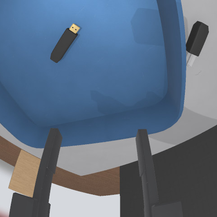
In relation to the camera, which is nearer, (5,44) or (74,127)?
(5,44)

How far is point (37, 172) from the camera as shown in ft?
6.982

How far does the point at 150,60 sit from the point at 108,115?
0.309 ft

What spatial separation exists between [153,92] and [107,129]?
0.248 feet

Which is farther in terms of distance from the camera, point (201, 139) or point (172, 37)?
point (201, 139)

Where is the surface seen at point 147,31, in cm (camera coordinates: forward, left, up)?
(10.8, -3.7, 7.3)

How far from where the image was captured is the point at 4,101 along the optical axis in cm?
15.9

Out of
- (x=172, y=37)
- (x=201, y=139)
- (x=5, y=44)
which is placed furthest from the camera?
(x=201, y=139)

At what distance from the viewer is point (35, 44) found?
117mm

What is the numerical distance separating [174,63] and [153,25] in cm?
4.2

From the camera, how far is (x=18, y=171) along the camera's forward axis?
6.029 feet

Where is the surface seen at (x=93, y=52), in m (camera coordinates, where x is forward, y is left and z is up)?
(0.126, 0.016, 0.057)

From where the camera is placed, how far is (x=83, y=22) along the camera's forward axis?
0.342 feet

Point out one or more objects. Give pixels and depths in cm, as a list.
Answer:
- tray (93, 76): 14.6 cm
- plug (64, 43): 11.1 cm

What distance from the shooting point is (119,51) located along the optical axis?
0.124 meters

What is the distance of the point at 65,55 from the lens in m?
0.128

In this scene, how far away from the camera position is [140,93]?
15.9cm

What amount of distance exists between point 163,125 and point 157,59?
2.91 inches
